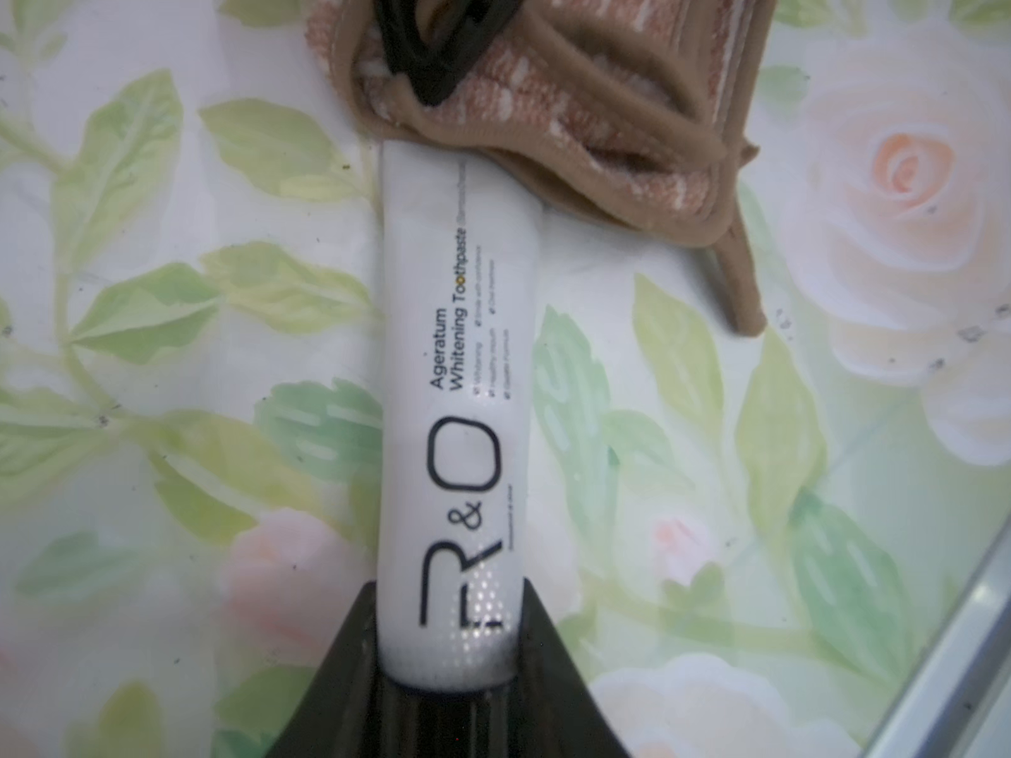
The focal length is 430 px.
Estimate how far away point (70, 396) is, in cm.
10.4
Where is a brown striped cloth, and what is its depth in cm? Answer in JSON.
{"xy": [603, 98], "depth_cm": 10.6}
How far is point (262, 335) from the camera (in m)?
0.108
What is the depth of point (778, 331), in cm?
12.1
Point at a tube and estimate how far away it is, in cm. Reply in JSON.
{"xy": [464, 219], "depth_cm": 10.5}
